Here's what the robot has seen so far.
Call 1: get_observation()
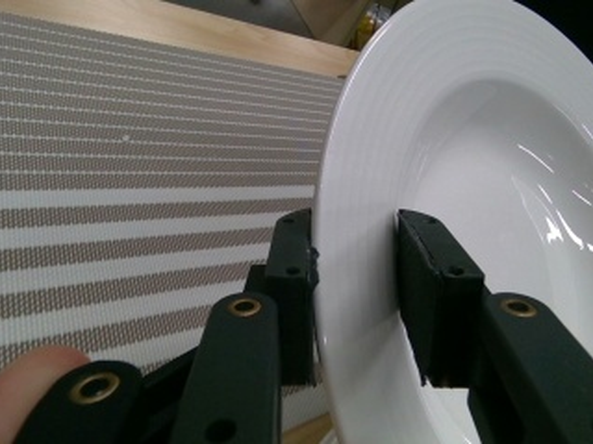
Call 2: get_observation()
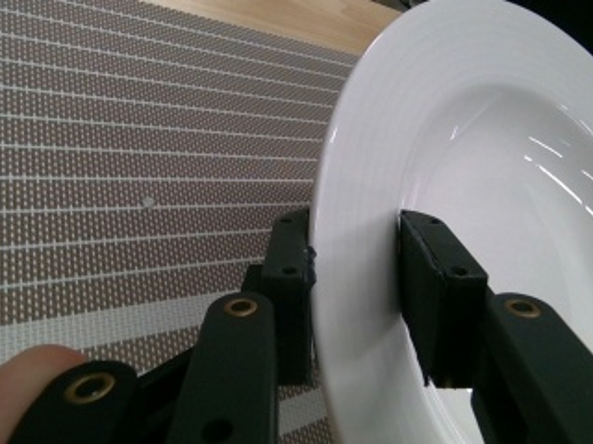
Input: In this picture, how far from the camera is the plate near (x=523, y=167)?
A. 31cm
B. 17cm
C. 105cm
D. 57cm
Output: B.
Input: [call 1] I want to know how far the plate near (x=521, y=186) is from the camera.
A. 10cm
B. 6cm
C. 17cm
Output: C.
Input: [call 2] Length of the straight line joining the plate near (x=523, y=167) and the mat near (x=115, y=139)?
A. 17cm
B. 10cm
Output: A.
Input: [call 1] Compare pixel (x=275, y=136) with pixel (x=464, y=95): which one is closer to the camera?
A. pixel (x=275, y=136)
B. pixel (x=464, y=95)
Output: B.
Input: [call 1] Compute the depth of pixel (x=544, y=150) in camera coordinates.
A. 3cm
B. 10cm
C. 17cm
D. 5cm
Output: C.
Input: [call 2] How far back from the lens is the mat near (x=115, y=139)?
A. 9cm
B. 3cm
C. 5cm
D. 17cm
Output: D.
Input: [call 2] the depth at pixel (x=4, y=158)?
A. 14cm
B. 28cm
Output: A.
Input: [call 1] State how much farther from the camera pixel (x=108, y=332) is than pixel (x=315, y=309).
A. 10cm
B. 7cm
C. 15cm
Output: A.
